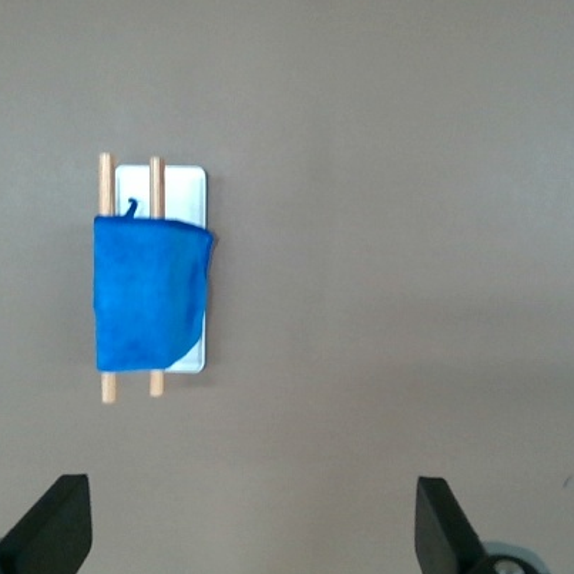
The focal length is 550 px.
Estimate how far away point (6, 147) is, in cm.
64.9
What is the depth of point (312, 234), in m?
0.646
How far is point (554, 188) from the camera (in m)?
0.627
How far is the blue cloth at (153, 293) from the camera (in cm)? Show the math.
Real span: about 15.0 cm
Endpoints: (153, 220), (153, 369)
Apparent span = 369 - 220 = 149 px
Depth = focal length * real span / apparent span = 550 * 15.0 / 149 = 55.4 cm
